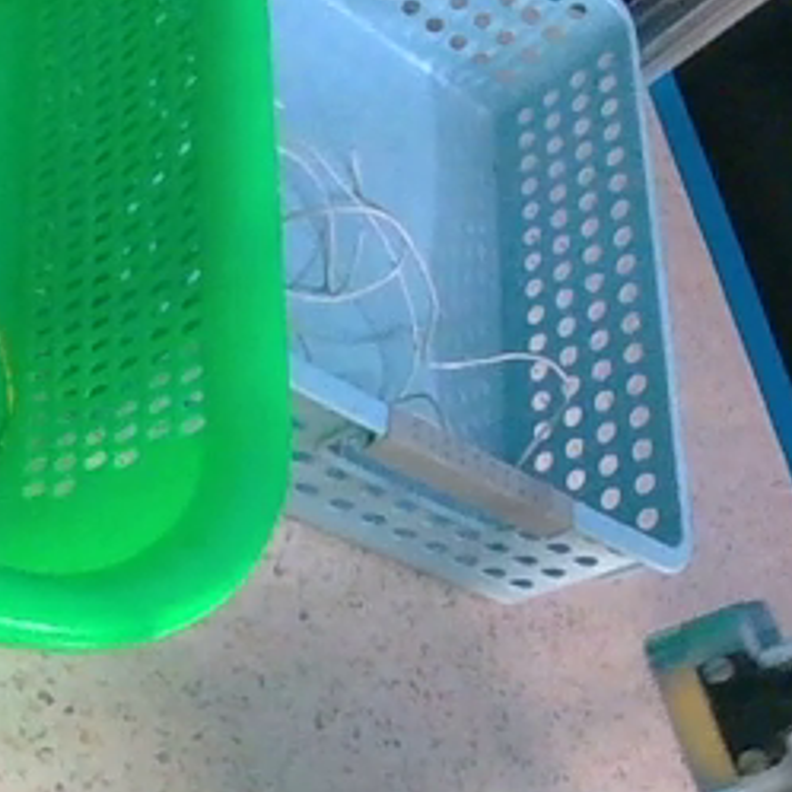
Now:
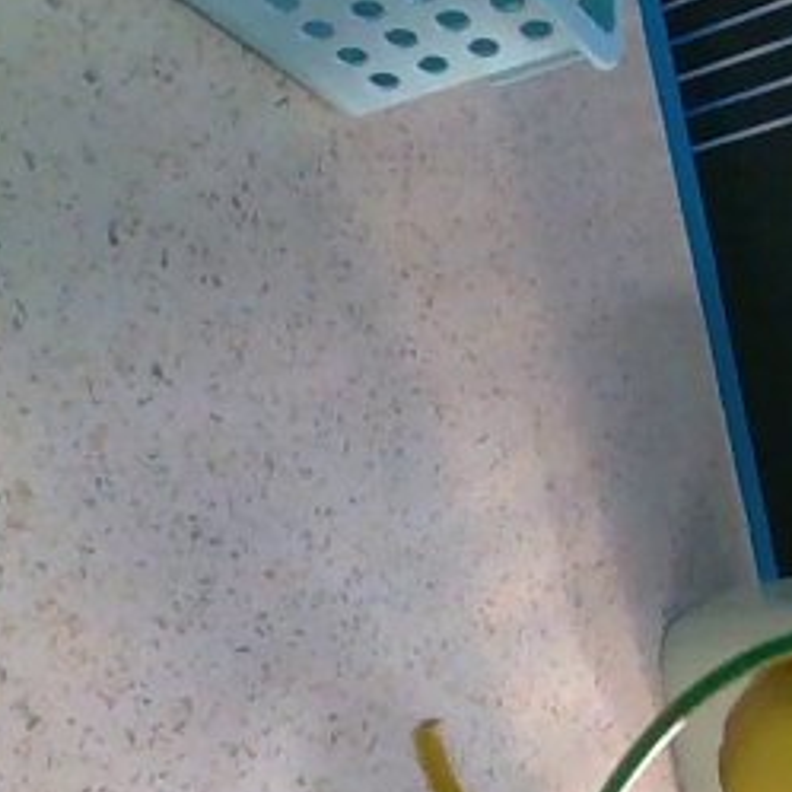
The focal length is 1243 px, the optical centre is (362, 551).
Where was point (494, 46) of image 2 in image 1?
[593, 559]
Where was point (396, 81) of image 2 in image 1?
[529, 583]
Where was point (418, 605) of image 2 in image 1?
out of view
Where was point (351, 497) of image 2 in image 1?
out of view
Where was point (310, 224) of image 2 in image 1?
[472, 689]
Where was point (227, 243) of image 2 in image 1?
[405, 714]
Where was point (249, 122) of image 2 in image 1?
[422, 623]
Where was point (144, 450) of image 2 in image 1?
out of view
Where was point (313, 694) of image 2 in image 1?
out of view
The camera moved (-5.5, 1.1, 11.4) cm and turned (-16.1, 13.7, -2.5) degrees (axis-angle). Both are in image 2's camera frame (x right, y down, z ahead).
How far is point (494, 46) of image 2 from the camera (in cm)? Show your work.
Same point in image 1: (593, 559)
Lens distortion: small
Corrected for the turn = (593, 559) rotated by (16.1, -13.7, 2.5) degrees = (301, 206)
Parallax in x = 301 − 494 = -193 px
Pixels from centre = 301 − 362 = -61 px
Depth = (focal length × move right − pixels from centre × move ahead) ÷ parallax = (1243 × (-5.5) − (-61) × 11.4) ÷ (-193) = (-6836.5 − (-695.4)) ÷ (-193) = -6141.1 ÷ (-193) = 31.8 cm
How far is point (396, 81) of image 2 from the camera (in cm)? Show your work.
Same point in image 1: (529, 583)
Lens distortion: small
Corrected for the turn = (529, 583) rotated by (16.1, -13.7, 2.5) degrees = (235, 226)
Parallax in x = 235 − 396 = -161 px
Pixels from centre = 235 − 362 = -127 px
Depth = (focal length × move right − pixels from centre × move ahead) ÷ parallax = (1243 × (-5.5) − (-127) × 11.4) ÷ (-161) = (-6836.5 − (-1447.8)) ÷ (-161) = -5388.7 ÷ (-161) = 33.5 cm
